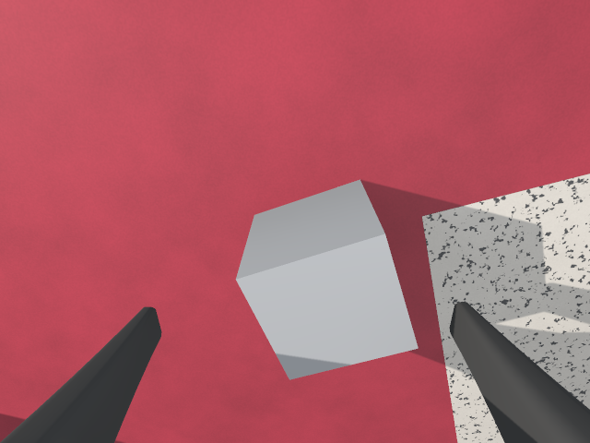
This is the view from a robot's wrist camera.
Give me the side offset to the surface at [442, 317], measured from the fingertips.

It's 6.6 centimeters to the right.

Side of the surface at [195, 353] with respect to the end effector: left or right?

Left!

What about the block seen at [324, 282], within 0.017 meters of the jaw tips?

No

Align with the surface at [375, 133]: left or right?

For the surface at [375, 133], it's right.

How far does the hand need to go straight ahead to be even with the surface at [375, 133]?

The surface at [375, 133]: 3.2 centimeters.

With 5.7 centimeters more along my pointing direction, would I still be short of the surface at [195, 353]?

No

